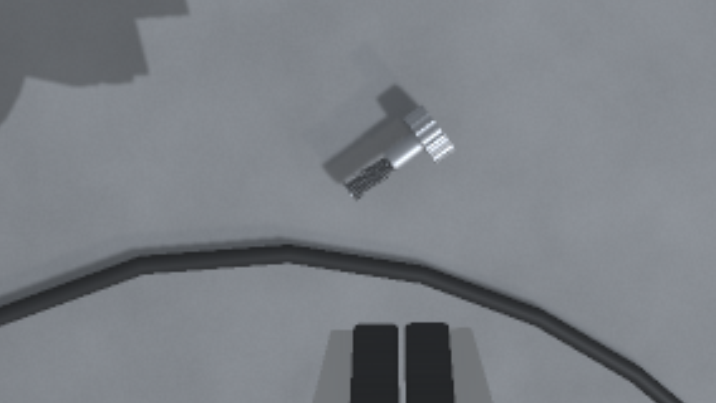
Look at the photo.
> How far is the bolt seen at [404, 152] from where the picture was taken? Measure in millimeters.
268
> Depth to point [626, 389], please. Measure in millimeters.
293
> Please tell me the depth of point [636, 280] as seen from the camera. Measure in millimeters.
288
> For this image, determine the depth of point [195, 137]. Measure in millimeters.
274
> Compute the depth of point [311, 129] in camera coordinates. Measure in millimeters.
276
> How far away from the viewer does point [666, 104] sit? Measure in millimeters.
280
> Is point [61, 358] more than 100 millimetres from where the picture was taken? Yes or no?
yes
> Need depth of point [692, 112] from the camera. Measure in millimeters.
280
